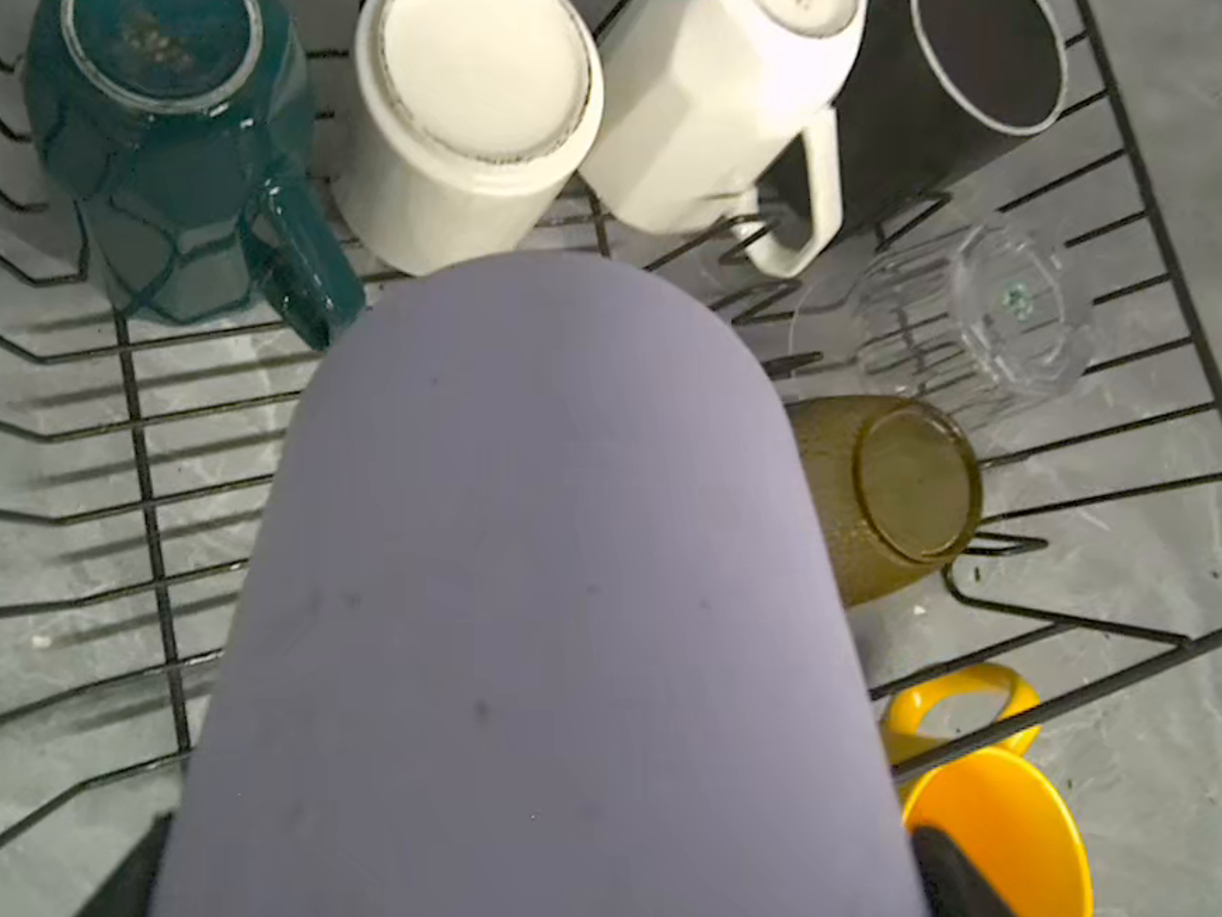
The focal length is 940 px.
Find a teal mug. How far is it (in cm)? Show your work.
Pixel: (174, 108)
Endpoints: (51, 178), (314, 114)
Size in pixels = √((314 - 51)² + (178 - 114)²) = 271 px
Actual size ≈ 6.9 cm
Distance from the camera = focal length · actual size / size in pixels = 940 · 6.9 / 271 = 23.9 cm
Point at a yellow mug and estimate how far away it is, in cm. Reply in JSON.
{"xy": [987, 798], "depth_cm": 33.5}
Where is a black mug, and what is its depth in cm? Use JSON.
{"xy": [959, 73], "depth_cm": 35.2}
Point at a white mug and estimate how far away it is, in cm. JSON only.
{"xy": [725, 55], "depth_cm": 30.8}
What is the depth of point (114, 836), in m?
0.307
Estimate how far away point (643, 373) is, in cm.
10.6
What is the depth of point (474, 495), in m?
0.088
